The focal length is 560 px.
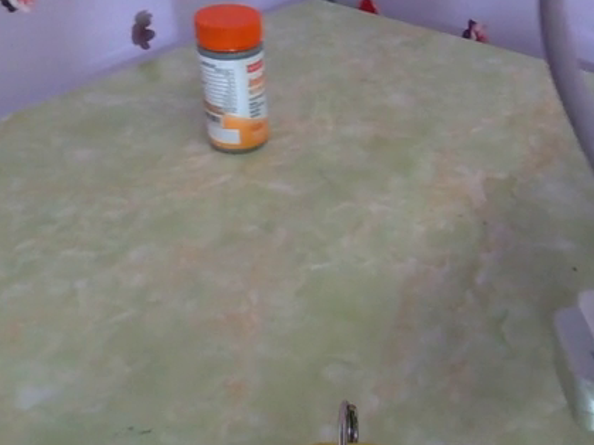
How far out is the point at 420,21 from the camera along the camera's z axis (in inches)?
31.57

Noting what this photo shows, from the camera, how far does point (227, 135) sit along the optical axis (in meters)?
0.48

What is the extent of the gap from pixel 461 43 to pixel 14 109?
0.51 metres

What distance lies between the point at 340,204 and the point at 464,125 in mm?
178

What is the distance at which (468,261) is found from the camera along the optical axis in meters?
0.38

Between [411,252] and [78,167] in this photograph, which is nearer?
[411,252]

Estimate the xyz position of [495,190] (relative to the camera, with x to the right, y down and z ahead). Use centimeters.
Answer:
(16.1, -2.6, 44.4)

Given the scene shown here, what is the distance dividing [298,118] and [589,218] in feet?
0.90

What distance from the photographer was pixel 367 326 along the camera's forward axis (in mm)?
333

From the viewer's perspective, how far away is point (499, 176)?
45.9 cm

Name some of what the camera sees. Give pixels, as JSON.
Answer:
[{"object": "keyring", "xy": [346, 424]}]

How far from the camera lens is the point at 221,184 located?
455mm

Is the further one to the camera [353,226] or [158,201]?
[158,201]

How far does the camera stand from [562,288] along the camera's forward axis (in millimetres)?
354

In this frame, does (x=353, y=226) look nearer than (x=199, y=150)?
Yes

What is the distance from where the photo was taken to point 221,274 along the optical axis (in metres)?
0.37

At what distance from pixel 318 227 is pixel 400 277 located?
0.249ft

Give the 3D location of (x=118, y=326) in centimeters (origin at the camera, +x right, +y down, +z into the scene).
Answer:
(-10.7, 6.3, 33.8)
